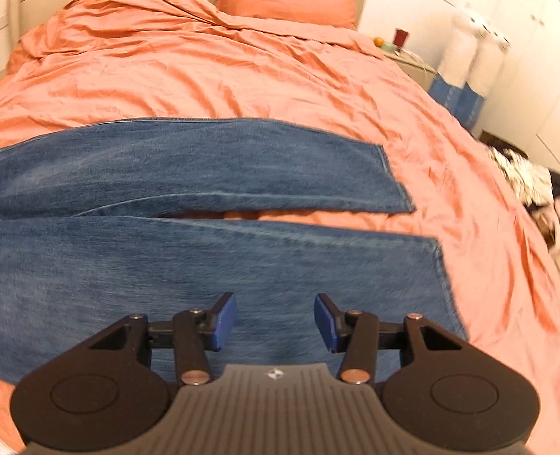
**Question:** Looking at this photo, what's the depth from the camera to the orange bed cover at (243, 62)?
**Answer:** Close to 57.0 centimetres.

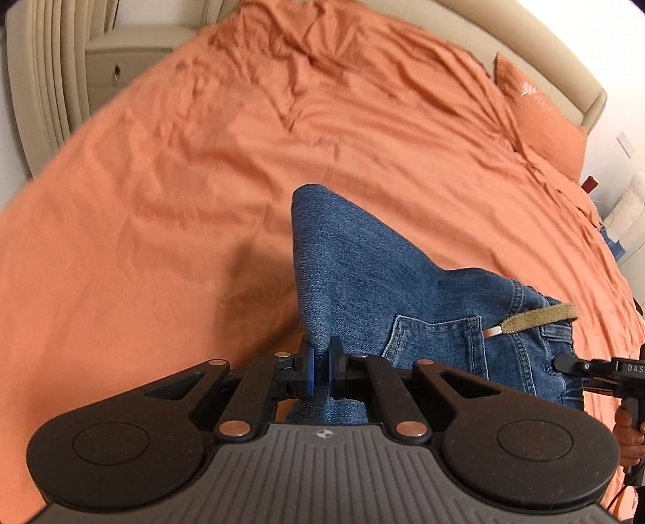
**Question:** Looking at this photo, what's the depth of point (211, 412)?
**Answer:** Close to 7.4 centimetres.

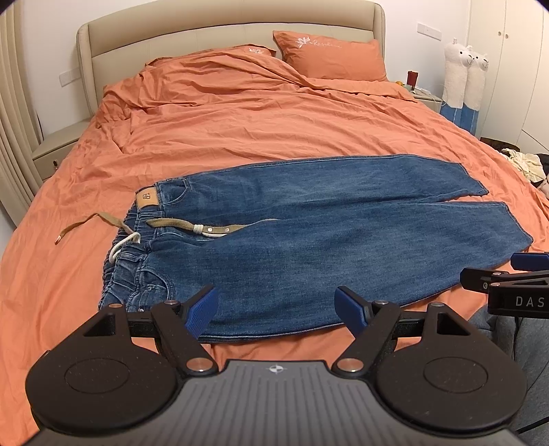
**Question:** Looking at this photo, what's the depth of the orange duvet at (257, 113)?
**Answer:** Close to 83.7 centimetres.

